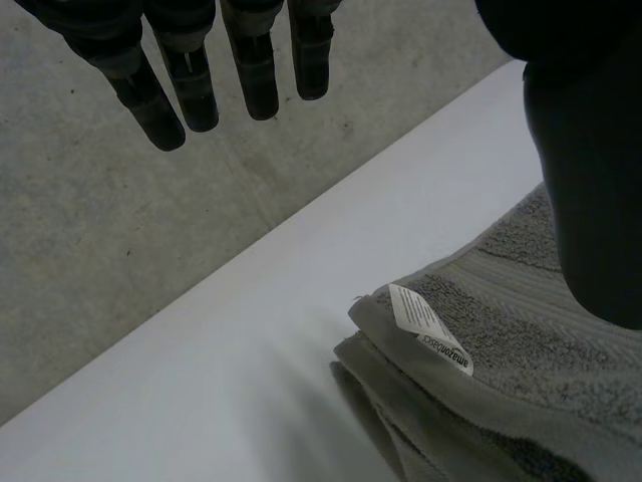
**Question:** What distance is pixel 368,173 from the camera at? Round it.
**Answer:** 69 cm.

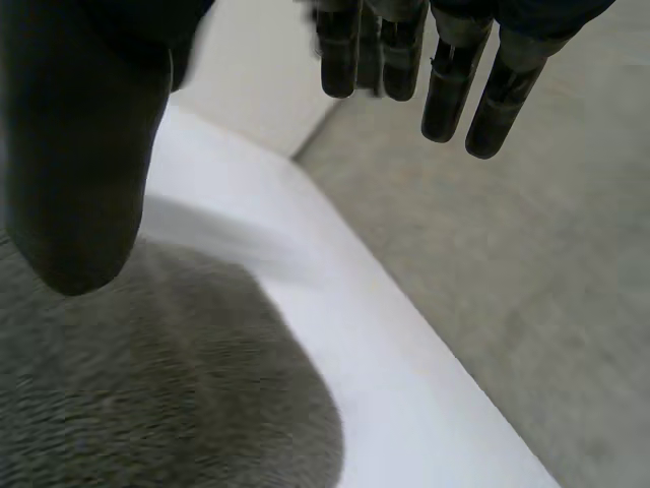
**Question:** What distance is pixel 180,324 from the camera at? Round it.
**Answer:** 28 cm.

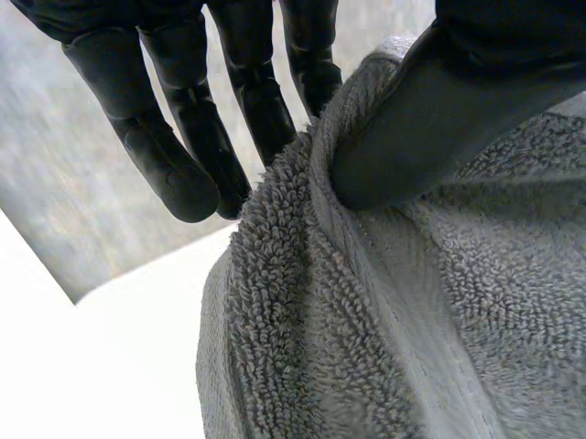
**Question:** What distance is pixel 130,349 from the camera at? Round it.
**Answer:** 45 cm.

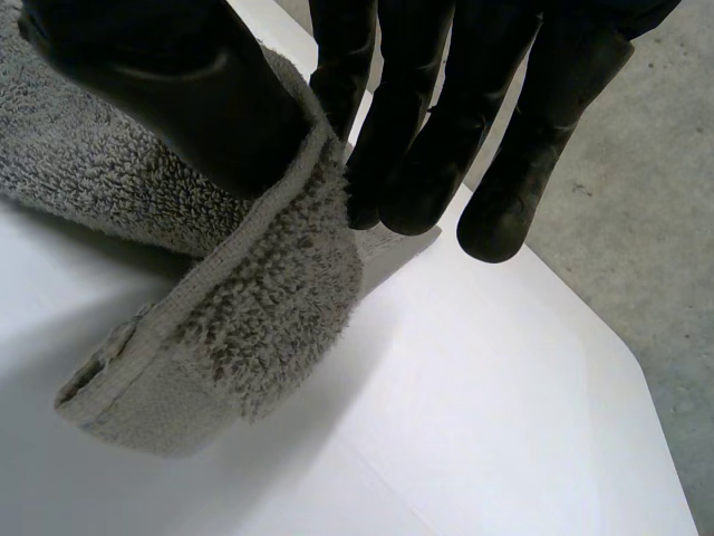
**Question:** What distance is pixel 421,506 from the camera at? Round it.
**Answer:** 20 cm.

